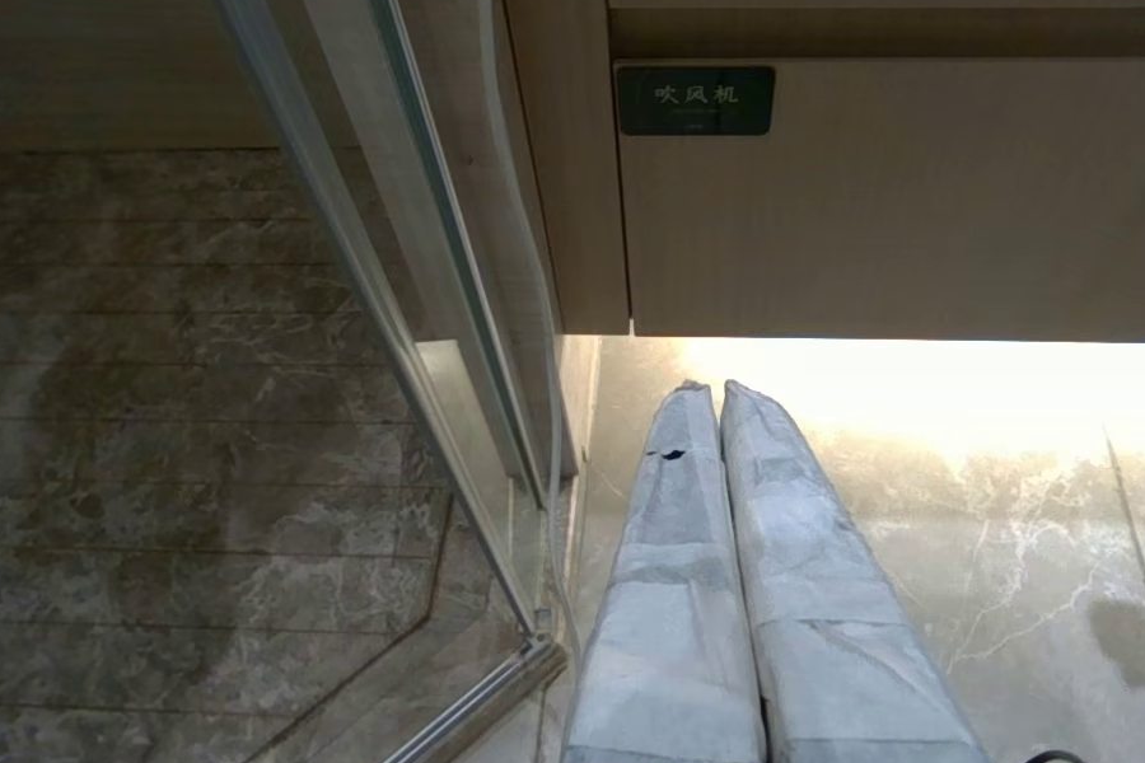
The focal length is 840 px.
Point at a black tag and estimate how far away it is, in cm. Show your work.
Location: (678, 101)
Endpoints: (617, 101), (771, 101)
Size in pixels = 771 − 617 = 154 px
Real size ≈ 10.1 cm
Depth = focal length × real size / size in pixels = 840 × 10.1 / 154 = 55.1 cm
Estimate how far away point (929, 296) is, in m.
0.69
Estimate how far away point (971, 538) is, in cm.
86.9
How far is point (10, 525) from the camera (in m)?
0.87
